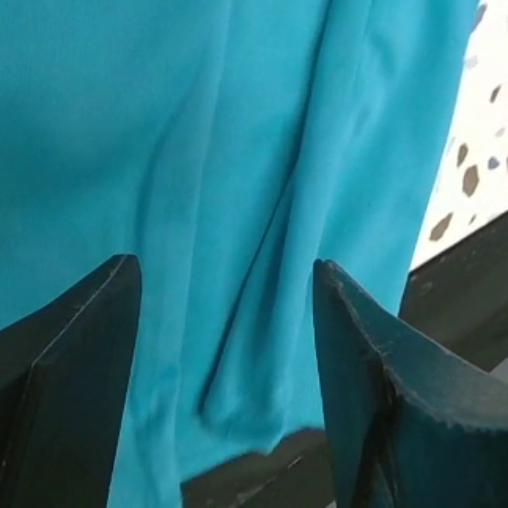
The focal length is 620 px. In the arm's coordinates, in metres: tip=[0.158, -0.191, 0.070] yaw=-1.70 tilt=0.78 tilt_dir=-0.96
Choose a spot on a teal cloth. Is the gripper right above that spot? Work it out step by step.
Teal cloth: pixel (159, 21)
Going straight down, the gripper lands at: (116, 191)
Offset right in the image ≈ 0.016 m
Offset up in the image ≈ 0.053 m
Image right, in the arm's axes = (cos(yaw), sin(yaw)) = (cos(-1.70), sin(-1.70)) = (-0.129, -0.992)
Image up, in the arm's axes = (-sin(yaw), cos(yaw)) = (0.992, -0.129)
Move = offset right × image right + offset up × image up = 0.016 × (-0.129, -0.992) + 0.053 × (0.992, -0.129) = (0.051, -0.023) m
Goal = tip + move = (0.158, -0.191) + (0.051, -0.023) = (0.209, -0.214) m
Length of the move = √(0.051² + (-0.023)²) = 0.056 m
Lined up (within 0.02 m)? 0.056 ≥ 0.02, so no
